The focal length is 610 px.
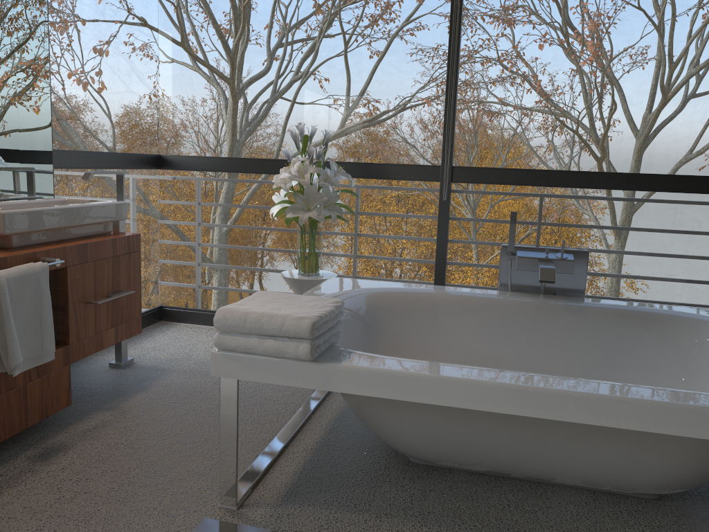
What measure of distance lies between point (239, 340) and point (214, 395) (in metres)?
1.13

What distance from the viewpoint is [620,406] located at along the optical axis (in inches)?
62.0

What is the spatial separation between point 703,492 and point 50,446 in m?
2.32

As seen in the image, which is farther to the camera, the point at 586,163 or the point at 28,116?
the point at 586,163

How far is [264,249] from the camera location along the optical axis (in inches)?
318

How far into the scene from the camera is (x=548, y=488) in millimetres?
2097

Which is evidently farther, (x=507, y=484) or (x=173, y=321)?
(x=173, y=321)

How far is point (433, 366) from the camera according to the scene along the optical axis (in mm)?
1760

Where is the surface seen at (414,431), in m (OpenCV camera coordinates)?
(0.20, 0.57, 2.02)

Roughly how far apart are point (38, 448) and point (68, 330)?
0.46m

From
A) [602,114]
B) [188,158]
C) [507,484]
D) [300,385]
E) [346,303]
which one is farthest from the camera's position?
[602,114]

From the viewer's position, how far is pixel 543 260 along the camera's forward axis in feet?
9.30

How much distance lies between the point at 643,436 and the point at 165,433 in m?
1.71

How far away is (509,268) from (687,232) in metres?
4.13

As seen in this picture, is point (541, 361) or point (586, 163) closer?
point (541, 361)

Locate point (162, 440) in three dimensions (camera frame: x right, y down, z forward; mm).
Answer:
(-731, 688, 2334)

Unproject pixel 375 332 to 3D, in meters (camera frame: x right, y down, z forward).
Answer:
(0.09, 0.32, 2.72)

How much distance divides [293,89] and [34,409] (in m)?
4.07

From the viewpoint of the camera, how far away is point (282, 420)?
2.57 metres

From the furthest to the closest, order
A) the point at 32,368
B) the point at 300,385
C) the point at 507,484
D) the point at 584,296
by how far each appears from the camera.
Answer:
the point at 584,296 → the point at 32,368 → the point at 507,484 → the point at 300,385

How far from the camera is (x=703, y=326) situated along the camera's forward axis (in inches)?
98.3

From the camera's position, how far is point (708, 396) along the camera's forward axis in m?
1.60

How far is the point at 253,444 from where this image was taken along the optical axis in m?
2.34
